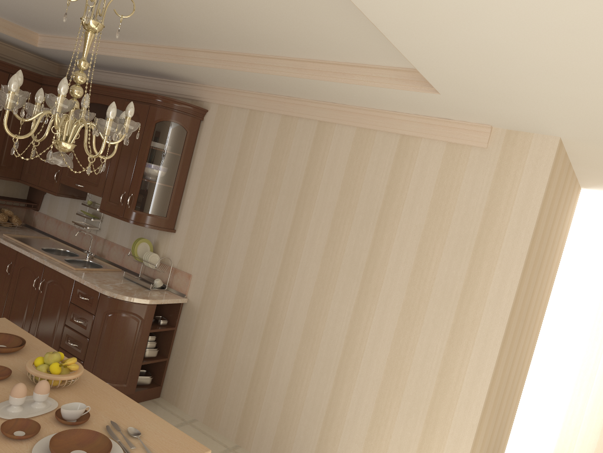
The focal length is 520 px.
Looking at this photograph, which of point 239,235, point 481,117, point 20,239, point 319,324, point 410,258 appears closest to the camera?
point 481,117

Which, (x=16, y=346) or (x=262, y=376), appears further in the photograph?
(x=262, y=376)

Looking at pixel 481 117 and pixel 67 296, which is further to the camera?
pixel 67 296

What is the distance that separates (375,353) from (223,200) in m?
1.64

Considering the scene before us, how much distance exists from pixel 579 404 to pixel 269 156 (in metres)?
3.70

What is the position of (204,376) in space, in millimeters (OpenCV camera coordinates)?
(-735, 1132, 3960)

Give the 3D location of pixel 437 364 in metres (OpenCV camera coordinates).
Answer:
(0.80, 0.81, 3.06)

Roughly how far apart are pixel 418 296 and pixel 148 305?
1.94 m

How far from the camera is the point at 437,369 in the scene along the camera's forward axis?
306 centimetres

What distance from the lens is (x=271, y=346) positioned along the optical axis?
12.1ft

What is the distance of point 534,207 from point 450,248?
0.51 m

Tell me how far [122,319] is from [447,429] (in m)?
2.30

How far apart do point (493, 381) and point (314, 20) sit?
2.20 m

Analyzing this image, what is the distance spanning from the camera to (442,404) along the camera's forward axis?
119 inches

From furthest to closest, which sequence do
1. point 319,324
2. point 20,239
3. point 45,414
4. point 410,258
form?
point 20,239, point 319,324, point 410,258, point 45,414

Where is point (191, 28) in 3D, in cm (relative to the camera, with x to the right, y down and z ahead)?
(-63, -113, 298)

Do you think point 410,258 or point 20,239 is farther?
point 20,239

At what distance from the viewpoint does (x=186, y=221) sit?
4.19 meters

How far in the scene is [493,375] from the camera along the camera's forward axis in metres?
2.93

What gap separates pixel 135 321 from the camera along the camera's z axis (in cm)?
376

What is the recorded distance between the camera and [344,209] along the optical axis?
3.47 metres

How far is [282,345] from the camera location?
3.63 meters

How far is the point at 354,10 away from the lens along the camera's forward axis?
2088 mm
